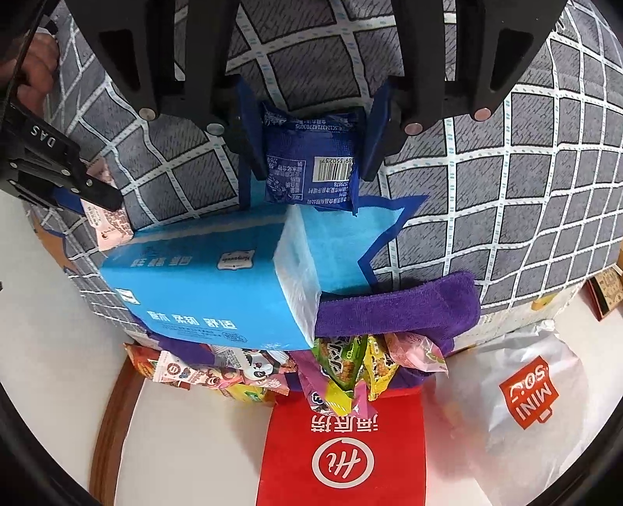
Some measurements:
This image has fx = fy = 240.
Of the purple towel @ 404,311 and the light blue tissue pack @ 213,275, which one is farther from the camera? The purple towel
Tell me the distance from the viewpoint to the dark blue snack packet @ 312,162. About 104 millimetres
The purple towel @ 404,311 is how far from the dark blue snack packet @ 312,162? About 117 millimetres
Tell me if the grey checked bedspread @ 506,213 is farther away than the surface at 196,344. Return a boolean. False
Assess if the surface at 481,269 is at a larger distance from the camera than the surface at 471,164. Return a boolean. True
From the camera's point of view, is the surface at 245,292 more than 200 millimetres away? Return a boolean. False
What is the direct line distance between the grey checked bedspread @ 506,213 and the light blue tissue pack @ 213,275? About 188 millimetres
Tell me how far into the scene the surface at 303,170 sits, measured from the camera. About 106 millimetres
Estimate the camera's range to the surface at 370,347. About 200 millimetres
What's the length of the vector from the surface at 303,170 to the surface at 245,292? About 63 millimetres
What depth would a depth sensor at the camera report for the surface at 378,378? About 188 millimetres
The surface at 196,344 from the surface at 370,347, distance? About 239 millimetres
